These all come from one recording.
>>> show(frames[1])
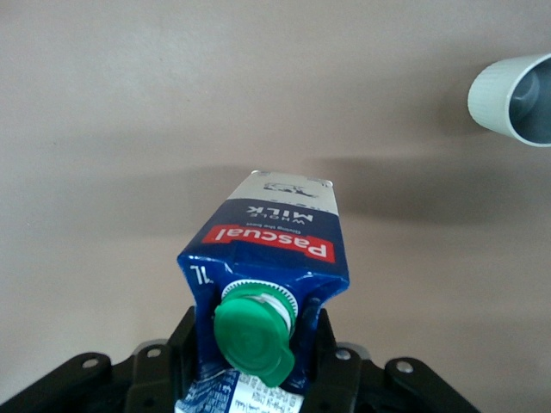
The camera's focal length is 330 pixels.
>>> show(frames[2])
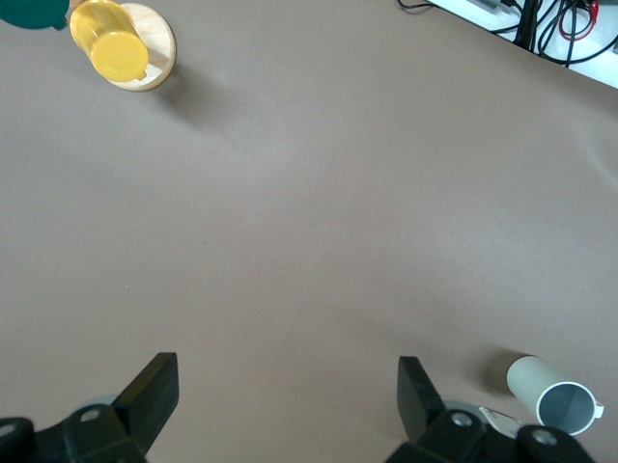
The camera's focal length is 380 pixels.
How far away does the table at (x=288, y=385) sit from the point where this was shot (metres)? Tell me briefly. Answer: Approximately 0.639 metres.
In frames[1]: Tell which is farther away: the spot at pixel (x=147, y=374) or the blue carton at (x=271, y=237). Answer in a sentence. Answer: The blue carton at (x=271, y=237), it's more distant.
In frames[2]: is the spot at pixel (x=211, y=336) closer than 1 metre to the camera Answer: yes
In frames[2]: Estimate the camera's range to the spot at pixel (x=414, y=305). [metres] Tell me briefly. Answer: Looks like 0.621 metres.
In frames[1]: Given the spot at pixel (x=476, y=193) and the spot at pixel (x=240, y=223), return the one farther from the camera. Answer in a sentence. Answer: The spot at pixel (x=476, y=193), it's more distant.
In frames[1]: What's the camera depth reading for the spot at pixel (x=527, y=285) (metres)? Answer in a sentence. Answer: It's 0.462 metres away.
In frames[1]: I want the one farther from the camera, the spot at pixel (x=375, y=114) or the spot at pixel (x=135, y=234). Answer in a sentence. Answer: I think the spot at pixel (x=135, y=234).
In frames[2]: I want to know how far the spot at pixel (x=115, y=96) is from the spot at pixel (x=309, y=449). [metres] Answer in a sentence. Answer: They're about 0.678 metres apart.
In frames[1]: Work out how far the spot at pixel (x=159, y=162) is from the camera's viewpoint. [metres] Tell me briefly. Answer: 0.464 metres or so.
